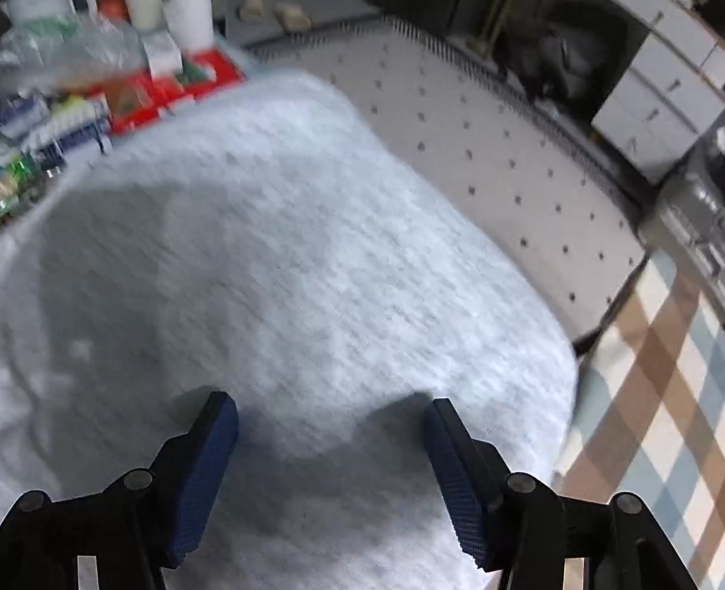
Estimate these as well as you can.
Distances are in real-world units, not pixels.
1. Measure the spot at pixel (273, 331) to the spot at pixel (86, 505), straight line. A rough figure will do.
about 8 centimetres
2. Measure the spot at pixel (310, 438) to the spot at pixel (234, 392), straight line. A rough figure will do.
about 3 centimetres
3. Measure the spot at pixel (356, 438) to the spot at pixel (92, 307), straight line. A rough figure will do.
about 10 centimetres
